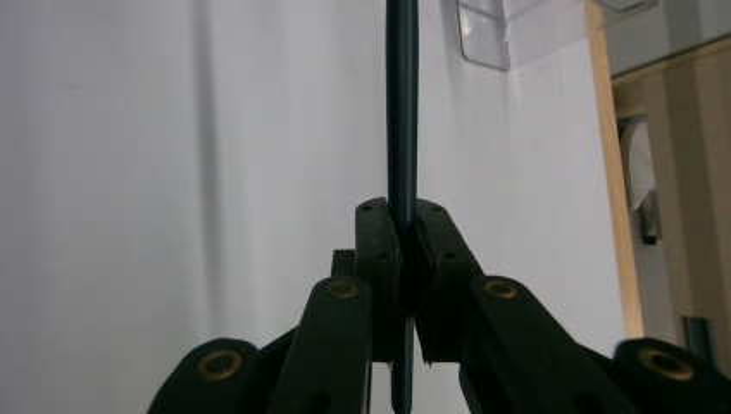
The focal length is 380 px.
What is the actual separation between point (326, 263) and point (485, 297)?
0.136 metres

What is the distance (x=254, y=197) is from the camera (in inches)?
6.98

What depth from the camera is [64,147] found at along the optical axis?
0.457 ft

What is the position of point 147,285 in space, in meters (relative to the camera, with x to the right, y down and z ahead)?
(-0.087, 0.032, 0.149)

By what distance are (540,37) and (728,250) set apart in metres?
1.244

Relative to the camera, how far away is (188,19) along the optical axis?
16.9cm

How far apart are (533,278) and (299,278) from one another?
0.201m

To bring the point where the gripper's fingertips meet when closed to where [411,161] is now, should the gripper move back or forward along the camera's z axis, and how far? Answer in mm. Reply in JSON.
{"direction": "back", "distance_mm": 31}

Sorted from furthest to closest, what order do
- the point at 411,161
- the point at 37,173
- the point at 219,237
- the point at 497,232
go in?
1. the point at 497,232
2. the point at 219,237
3. the point at 37,173
4. the point at 411,161

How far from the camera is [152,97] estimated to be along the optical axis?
15.7 cm

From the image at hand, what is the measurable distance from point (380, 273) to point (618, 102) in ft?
5.788

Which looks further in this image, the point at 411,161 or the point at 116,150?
the point at 116,150

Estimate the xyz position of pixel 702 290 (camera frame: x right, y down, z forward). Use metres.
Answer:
(1.010, 0.252, 1.113)

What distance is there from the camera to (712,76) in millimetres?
1072

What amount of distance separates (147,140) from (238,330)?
0.296ft

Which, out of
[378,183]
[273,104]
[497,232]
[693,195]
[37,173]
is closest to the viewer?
[37,173]

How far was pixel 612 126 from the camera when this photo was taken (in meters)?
0.448

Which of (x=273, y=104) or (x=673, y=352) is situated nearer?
(x=673, y=352)

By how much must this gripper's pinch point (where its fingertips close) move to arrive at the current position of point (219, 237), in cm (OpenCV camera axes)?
(-7.3, 0.7, 5.4)

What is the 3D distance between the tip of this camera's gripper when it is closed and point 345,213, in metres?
0.095

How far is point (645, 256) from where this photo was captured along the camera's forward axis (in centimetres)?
179.7

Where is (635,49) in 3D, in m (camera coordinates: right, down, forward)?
(0.872, -0.507, 1.198)

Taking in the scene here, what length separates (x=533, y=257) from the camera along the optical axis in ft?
0.981

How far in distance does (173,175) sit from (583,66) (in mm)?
394

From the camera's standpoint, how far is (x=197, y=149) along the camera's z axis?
0.165 metres

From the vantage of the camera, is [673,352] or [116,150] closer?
[673,352]

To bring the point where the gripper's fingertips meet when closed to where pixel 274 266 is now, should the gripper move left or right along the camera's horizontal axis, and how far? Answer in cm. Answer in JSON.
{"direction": "left", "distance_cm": 5.2}
